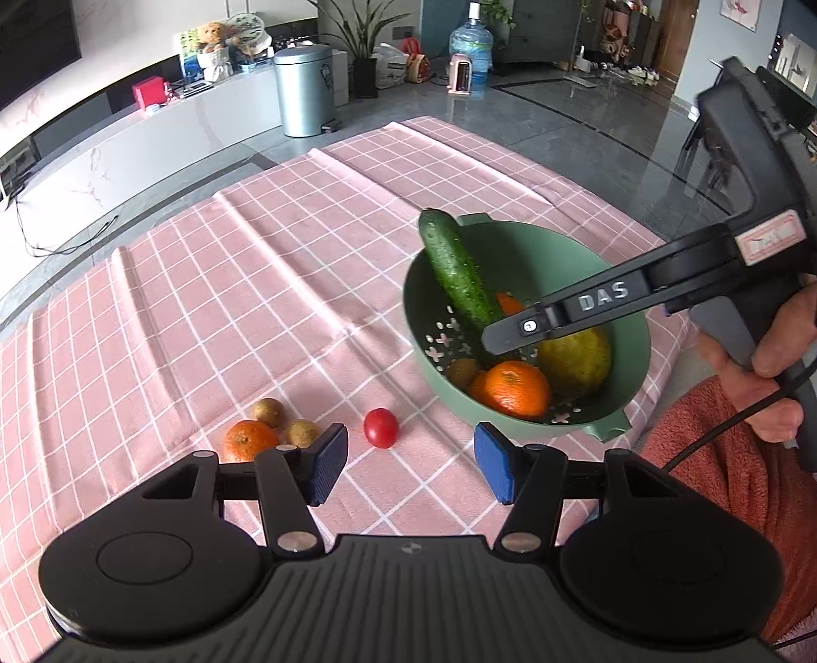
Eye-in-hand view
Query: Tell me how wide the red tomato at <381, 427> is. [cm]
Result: around 2.6 cm
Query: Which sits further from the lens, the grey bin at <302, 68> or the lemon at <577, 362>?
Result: the grey bin
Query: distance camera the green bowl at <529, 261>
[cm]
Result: around 34.4 cm
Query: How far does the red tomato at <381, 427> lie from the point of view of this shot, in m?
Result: around 0.271 m
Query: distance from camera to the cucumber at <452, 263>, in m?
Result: around 0.275 m
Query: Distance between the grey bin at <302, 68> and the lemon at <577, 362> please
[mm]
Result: around 1547 mm
